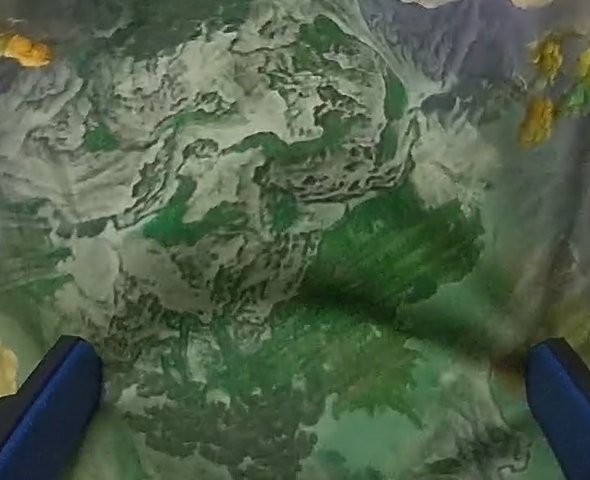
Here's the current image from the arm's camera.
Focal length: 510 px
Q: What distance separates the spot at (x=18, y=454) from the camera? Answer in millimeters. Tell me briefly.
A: The depth at the spot at (x=18, y=454) is 74 mm.
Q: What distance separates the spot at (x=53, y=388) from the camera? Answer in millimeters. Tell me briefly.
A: The depth at the spot at (x=53, y=388) is 90 mm.
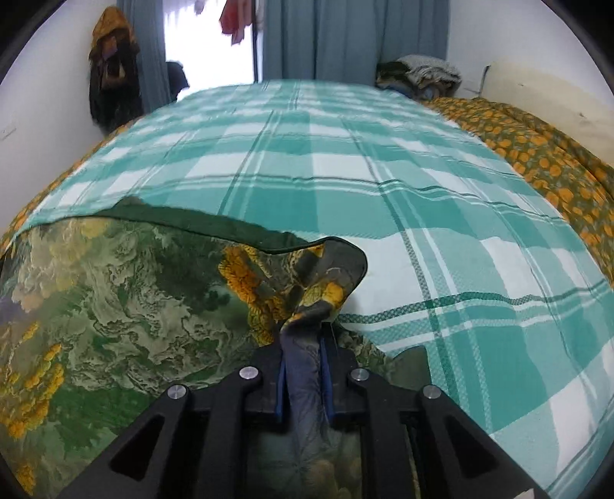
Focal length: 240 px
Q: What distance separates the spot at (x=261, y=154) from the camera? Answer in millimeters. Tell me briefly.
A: The depth at the spot at (x=261, y=154) is 274 mm.
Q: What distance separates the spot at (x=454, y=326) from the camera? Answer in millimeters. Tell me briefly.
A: The depth at the spot at (x=454, y=326) is 116 mm.
